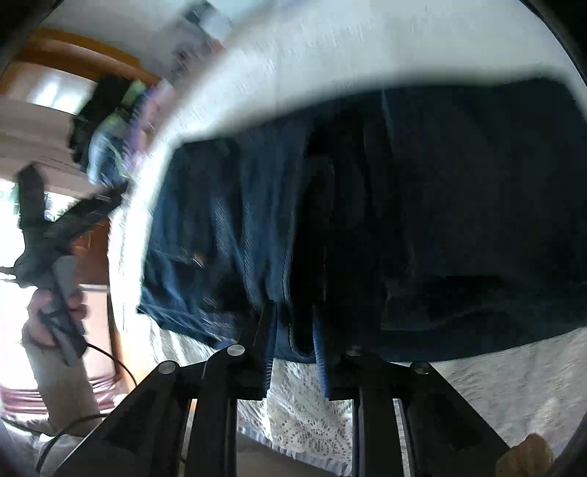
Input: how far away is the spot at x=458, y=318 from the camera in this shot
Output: 0.087 m.
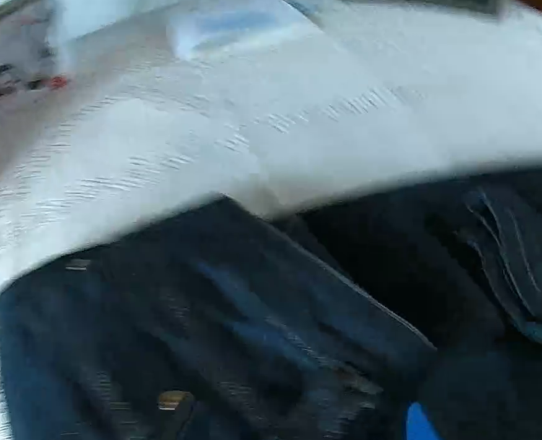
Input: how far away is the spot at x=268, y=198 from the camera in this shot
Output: 0.324 m.
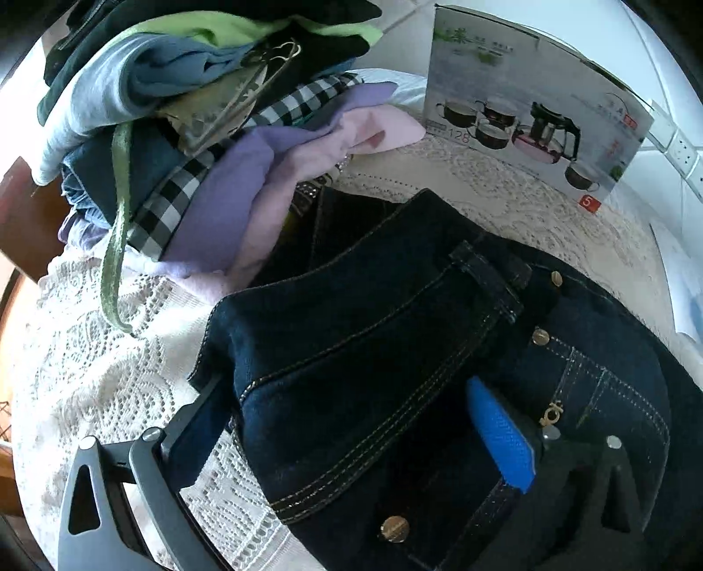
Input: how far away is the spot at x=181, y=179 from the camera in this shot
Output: 0.111 m.
